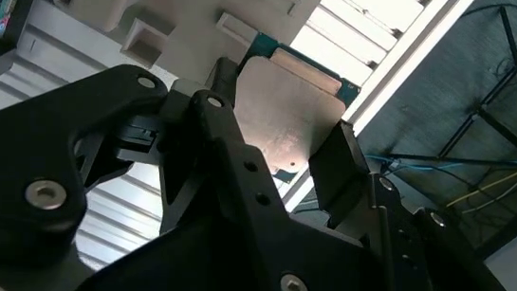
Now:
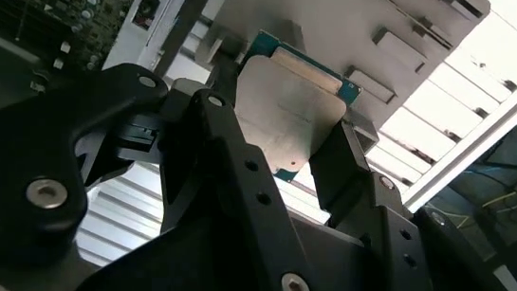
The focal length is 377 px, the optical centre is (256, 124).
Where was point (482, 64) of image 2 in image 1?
[365, 11]
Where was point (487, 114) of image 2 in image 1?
[377, 65]
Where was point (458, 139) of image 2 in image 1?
hidden
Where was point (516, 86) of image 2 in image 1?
[401, 33]
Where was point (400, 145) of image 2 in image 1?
hidden
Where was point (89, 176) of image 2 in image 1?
on the gripper
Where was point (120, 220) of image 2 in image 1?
hidden
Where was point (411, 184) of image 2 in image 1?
hidden
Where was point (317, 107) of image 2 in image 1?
moved
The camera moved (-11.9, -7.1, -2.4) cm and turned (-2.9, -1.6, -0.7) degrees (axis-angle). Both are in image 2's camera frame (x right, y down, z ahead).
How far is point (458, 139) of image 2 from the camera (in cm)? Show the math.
In image 1: hidden, so can't triangulate
Depth ≈ 44.1 cm
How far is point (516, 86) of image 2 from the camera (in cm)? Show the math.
In image 1: (401, 33)
Lens distortion: small
With the camera's turn undone = (401, 33) rotated by (2.9, 1.6, 0.7) degrees = (417, 13)
Shift in x = 417 - 516 = -99 px
Pixels from centre = 417 - 256 = 161 px
Depth = (focal length * move right - pixels from centre * move ahead) / shift = (377 * (-11.9) - 161 * (-2.4)) / (-99) = (-4486.3 - (-386.4)) / (-99) = -4099.9 / (-99) = 41.4 cm
